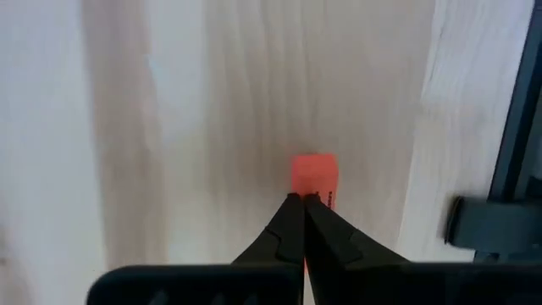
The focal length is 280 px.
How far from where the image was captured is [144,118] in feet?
0.369

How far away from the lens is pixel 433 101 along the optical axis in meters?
0.123

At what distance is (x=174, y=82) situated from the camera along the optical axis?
110 mm

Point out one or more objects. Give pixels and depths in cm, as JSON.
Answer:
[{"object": "black frame rail", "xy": [517, 127], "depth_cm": 13.0}]

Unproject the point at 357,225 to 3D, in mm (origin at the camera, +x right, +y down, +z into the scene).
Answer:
(41, 34, 133)

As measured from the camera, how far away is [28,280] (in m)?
0.124

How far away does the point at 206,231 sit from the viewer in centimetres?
12.7

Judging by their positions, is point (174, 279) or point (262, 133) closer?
point (174, 279)

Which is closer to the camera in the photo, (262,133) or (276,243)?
(276,243)

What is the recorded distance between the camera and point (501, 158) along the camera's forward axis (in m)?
0.133

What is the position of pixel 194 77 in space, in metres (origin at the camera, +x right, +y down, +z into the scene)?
(-0.032, -0.031, 0.111)

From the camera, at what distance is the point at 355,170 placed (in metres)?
0.127

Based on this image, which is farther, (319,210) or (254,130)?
(254,130)

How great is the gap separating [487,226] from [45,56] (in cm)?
21.1

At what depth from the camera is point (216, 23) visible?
10.7 cm

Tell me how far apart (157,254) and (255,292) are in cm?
10.8

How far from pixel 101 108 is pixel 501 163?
18.5 centimetres

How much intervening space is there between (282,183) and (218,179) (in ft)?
0.095
